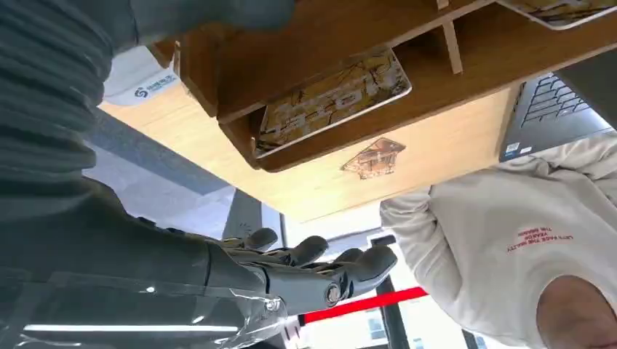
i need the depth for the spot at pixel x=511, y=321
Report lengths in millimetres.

672 mm.

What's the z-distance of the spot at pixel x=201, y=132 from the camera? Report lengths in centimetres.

Maybe 34.2 cm.

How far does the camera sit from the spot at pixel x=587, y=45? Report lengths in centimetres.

Roughly 11.2 cm.

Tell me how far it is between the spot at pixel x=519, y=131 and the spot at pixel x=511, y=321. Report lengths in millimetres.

Around 472 mm.

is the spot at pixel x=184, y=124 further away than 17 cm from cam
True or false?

true

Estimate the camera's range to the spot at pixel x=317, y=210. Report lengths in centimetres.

I'd estimate 61.2 cm.

